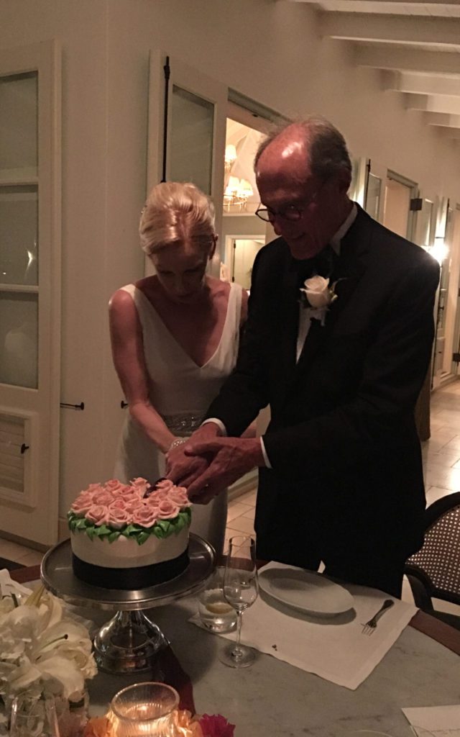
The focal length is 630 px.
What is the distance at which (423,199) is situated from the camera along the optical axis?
680 cm

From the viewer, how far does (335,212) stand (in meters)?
1.44

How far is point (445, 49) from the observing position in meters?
4.37

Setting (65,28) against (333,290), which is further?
(65,28)

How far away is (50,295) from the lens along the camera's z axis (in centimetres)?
286

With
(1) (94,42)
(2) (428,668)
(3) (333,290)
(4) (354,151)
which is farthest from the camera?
(4) (354,151)

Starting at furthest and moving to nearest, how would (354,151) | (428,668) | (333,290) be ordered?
1. (354,151)
2. (333,290)
3. (428,668)

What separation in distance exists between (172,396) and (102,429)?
104cm

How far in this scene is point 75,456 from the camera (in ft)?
9.69

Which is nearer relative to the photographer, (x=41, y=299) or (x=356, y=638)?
(x=356, y=638)

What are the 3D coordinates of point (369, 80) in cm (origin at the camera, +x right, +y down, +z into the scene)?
(111, -228, 504)

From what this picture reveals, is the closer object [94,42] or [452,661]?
[452,661]

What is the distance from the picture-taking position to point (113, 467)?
2.92 meters

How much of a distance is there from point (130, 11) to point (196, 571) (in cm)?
241

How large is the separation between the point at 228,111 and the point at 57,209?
1.30m

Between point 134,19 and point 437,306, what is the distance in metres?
5.59

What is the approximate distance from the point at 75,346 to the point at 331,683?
215 cm

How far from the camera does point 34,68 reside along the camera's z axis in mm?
2738

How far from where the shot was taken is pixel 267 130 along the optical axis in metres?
1.49

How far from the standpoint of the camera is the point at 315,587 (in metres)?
1.28

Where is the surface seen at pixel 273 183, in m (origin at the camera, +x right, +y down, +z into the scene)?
(0.09, -0.40, 1.38)

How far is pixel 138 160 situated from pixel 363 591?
7.03ft

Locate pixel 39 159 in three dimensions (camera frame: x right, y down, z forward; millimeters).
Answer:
(-841, -923, 2803)
